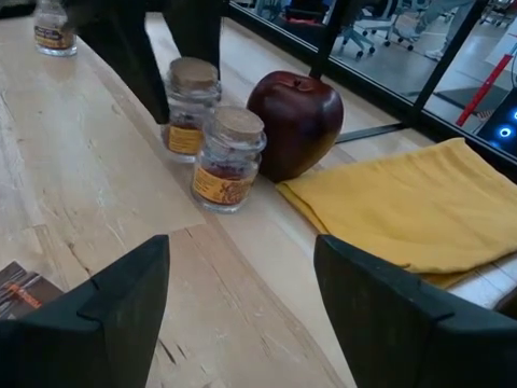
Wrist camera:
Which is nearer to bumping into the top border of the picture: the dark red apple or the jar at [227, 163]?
the dark red apple

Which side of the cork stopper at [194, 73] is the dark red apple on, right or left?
right

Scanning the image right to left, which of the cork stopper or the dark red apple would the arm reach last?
the cork stopper

